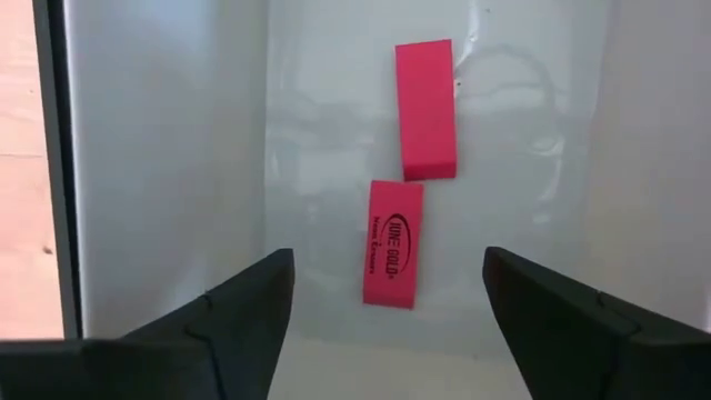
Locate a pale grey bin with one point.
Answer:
[167, 167]

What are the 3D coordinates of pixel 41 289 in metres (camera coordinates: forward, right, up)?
(0.170, -0.152, -0.041)

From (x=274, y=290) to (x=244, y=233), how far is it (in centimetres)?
6.1

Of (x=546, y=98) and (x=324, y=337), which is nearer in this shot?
(x=546, y=98)

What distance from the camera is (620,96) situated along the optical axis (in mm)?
129

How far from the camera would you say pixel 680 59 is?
0.408 feet

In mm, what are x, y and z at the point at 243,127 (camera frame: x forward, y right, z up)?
(133, -43, 28)

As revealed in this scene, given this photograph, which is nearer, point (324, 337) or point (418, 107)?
point (418, 107)

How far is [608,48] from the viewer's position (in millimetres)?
127

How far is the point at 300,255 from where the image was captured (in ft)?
0.50

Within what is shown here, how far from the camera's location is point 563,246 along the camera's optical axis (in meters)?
0.14

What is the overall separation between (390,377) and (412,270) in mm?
51

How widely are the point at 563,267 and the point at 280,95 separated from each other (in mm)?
130

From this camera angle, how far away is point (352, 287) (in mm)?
151

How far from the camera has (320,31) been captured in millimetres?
139

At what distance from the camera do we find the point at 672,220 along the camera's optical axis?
131 millimetres

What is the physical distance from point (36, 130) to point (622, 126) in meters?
0.25
